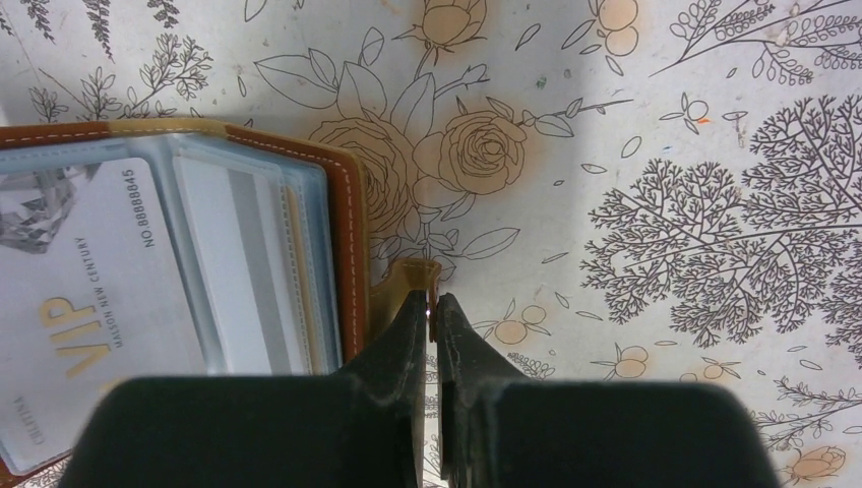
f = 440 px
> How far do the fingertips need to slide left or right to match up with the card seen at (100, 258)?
My estimate is 102 millimetres left.
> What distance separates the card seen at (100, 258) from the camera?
It's about 134 millimetres away.
